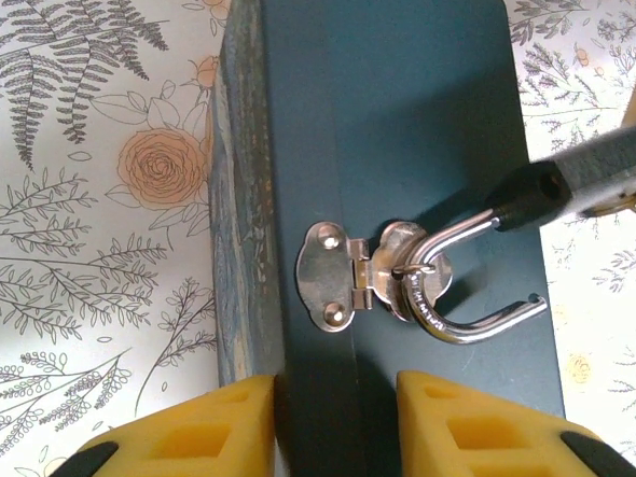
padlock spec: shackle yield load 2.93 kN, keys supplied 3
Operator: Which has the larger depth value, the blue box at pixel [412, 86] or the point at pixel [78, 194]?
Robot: the point at pixel [78, 194]
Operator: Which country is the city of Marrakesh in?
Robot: Morocco
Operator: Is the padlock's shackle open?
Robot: Yes, the free end of the shackle is out of the lock body.
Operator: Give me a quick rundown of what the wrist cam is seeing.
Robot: A dark blue-green box with a metal hasp sits on a white surface printed with line-drawn leaves and flowers. An open padlock is hooked through the hasp's staple. Two yellow gripper fingers with dark tips are at the bottom of the view.
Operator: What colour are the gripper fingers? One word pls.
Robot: Yellow
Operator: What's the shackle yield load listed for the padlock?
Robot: 2.93 kN
